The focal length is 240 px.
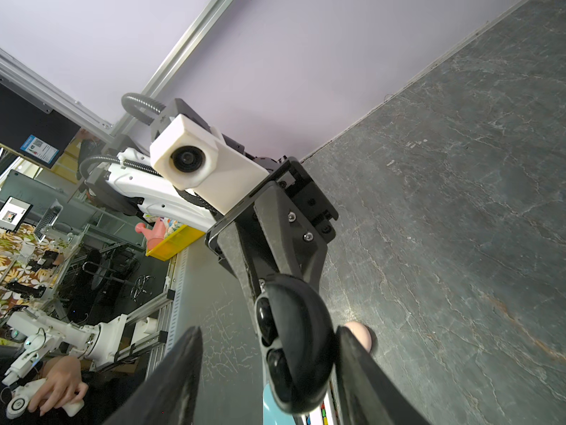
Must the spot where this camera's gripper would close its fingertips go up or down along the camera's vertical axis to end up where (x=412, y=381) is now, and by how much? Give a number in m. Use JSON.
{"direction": "down", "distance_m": 0.159}

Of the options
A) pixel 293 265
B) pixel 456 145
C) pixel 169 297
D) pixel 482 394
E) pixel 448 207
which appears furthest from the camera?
pixel 169 297

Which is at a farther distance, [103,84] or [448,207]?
[103,84]

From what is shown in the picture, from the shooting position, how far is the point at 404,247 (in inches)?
16.23

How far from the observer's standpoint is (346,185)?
1.798 ft

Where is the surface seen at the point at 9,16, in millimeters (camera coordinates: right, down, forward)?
(-538, -360, 418)

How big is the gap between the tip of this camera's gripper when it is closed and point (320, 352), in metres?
0.02

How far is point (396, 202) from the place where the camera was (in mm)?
457

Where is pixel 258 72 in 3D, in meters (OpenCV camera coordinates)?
(-0.059, -0.305, 0.543)

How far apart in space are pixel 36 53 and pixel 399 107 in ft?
2.63

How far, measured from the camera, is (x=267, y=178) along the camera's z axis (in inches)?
7.30

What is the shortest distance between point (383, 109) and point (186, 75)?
0.47 m

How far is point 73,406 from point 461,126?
1080 millimetres

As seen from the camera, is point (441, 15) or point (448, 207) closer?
point (448, 207)

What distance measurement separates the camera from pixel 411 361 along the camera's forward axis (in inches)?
13.45

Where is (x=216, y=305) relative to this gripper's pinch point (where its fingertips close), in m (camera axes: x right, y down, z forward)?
(-0.171, 0.183, 0.536)

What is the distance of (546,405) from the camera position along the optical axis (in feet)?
0.86

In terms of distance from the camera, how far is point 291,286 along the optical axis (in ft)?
0.33

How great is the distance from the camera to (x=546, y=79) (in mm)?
396

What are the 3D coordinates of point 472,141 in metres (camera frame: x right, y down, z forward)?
(0.318, -0.114, 0.423)

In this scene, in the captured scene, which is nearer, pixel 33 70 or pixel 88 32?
pixel 88 32

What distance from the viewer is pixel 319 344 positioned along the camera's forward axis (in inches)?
3.47

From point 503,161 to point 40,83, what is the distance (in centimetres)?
91.8

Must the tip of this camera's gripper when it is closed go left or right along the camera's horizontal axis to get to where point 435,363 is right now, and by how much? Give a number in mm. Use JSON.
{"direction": "right", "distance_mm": 201}

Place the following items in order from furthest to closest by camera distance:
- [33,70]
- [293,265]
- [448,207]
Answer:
[33,70] → [448,207] → [293,265]

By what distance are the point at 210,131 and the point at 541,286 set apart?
0.40 m

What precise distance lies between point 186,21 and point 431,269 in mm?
616
